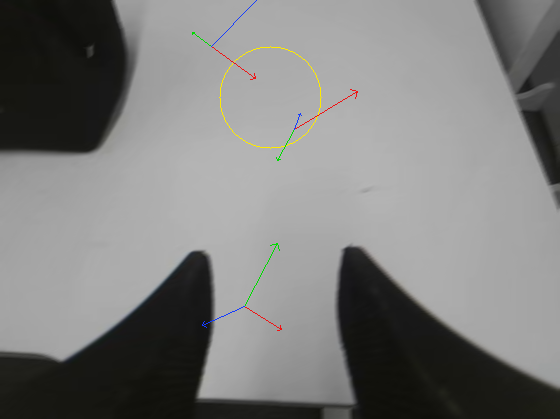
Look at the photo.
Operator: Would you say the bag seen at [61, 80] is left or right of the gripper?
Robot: Left
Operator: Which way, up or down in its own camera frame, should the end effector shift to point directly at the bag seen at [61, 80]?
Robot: Up
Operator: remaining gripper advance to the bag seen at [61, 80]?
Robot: 270 millimetres
